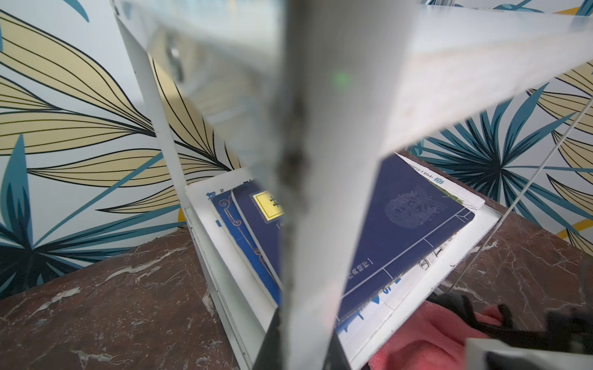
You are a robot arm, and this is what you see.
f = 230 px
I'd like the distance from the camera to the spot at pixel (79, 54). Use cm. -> Roughly 28.2 cm from the viewpoint.
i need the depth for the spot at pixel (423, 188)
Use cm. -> About 22.9 cm from the camera.
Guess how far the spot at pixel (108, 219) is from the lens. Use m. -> I'd say 0.392 m.
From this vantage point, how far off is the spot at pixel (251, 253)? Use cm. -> Around 19.2 cm.
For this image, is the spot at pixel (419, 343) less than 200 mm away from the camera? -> nope
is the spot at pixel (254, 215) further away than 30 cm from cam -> nope
